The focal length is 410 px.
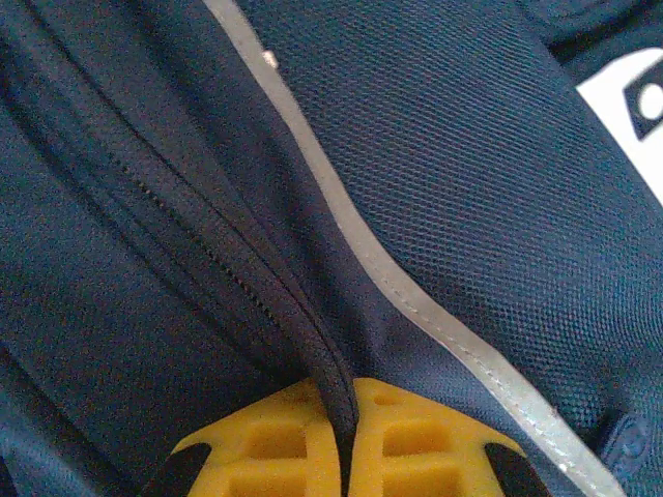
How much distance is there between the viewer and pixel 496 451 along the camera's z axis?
0.062 meters

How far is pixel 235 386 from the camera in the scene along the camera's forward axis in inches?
3.68

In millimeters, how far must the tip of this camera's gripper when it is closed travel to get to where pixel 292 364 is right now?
13

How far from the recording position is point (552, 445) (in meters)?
0.101

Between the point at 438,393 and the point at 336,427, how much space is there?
40 mm

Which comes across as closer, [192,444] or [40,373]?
[192,444]

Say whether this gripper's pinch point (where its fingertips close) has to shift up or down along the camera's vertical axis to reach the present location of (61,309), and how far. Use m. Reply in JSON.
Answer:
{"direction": "up", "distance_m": 0.022}

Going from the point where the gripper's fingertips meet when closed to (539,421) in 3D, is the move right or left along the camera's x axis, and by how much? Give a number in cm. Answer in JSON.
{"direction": "right", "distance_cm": 5.1}

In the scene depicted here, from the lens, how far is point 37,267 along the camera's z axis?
0.085 m

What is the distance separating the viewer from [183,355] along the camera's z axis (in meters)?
0.091

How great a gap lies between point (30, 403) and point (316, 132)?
3.26 inches

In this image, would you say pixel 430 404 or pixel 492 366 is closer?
pixel 430 404

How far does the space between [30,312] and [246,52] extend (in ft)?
0.237

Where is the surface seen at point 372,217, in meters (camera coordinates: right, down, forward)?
(0.010, -0.008, 0.098)

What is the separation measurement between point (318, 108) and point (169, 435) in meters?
0.081

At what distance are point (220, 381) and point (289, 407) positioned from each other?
0.025 m

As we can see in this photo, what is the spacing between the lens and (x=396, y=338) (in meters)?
0.099

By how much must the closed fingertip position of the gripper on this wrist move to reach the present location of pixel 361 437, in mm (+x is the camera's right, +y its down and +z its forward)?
(4, -4, -28)

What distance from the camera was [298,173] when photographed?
94 mm

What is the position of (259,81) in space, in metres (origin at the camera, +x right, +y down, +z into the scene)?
(-0.016, -0.038, 0.092)

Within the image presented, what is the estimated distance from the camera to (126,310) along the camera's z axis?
0.088 meters

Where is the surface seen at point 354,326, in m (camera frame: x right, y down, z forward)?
(0.006, 0.018, 0.097)

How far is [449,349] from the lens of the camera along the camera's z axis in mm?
99

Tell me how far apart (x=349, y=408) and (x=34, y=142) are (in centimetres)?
8.2

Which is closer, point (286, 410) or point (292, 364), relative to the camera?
point (286, 410)
